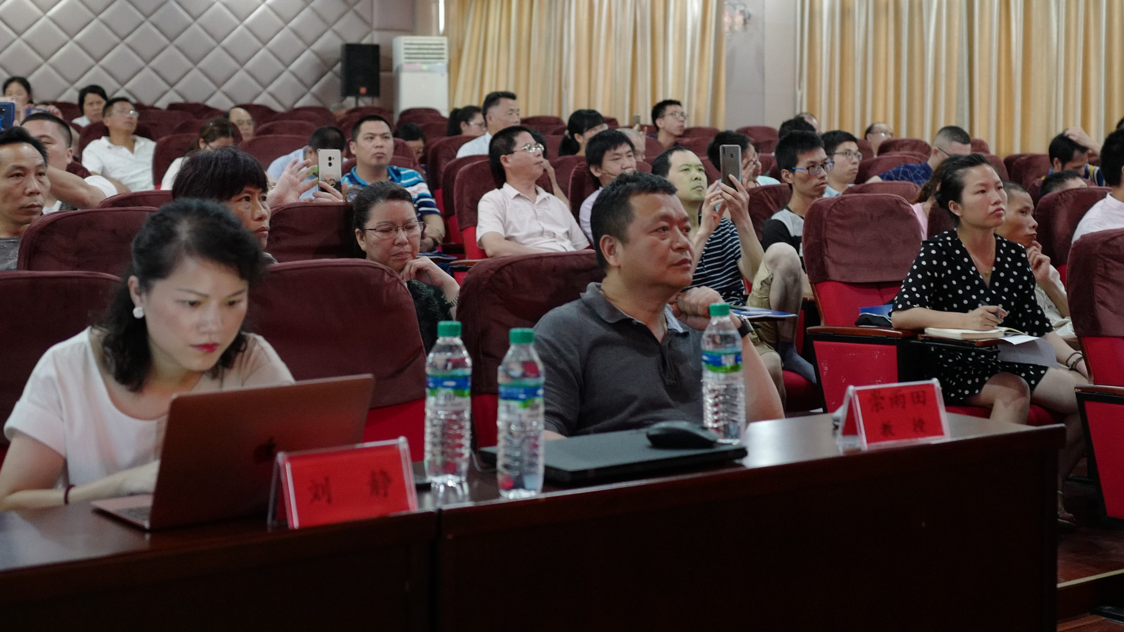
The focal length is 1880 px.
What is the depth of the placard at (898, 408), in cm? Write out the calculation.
Opposite edges: (837, 416), (943, 405)
Physical size ≈ 17.3 cm
Apparent size = sqrt((943 - 837)^2 + (416 - 405)^2) = 107 px
Depth = focal length * physical size / apparent size = 1880 * 17.3 / 107 = 304.0 cm
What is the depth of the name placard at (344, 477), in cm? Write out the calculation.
Opposite edges: (273, 492), (412, 476)
Physical size ≈ 17.9 cm
Apparent size = sqrt((412 - 273)^2 + (492 - 476)^2) = 140 px
Depth = focal length * physical size / apparent size = 1880 * 17.9 / 140 = 240.4 cm
